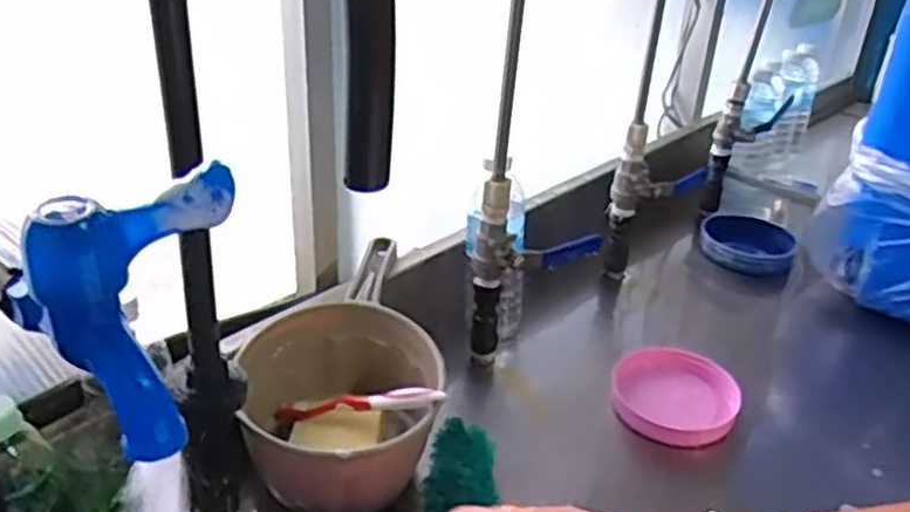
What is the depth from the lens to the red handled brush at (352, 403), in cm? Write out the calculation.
Edges: (276, 413), (445, 394)
Real size across the line of sight ≈ 14.3 cm
Size in pixels = √((445 − 276)² + (413 − 394)²) = 170 px
Focal length ≈ 810 px
Distance = focal length × real size / size in pixels = 810 × 14.3 / 170 = 68.1 cm
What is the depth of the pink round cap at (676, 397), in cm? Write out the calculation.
Edges: (611, 397), (742, 397)
Real size across the line of sight ≈ 12.9 cm
Size in pixels = 742 − 611 = 131 px
Distance = focal length × real size / size in pixels = 810 × 12.9 / 131 = 79.8 cm
